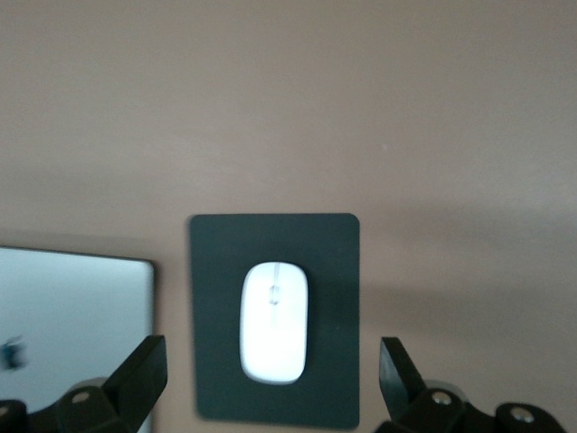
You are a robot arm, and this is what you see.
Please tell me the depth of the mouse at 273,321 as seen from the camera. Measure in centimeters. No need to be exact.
Estimated at 33 centimeters.
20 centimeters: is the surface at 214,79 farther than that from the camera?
yes
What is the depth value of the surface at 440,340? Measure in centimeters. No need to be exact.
32 centimeters.
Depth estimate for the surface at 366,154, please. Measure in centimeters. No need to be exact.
That's 32 centimeters.
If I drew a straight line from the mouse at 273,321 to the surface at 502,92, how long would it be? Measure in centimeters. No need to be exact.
About 28 centimeters apart.
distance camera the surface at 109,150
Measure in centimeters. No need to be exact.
Roughly 35 centimeters.
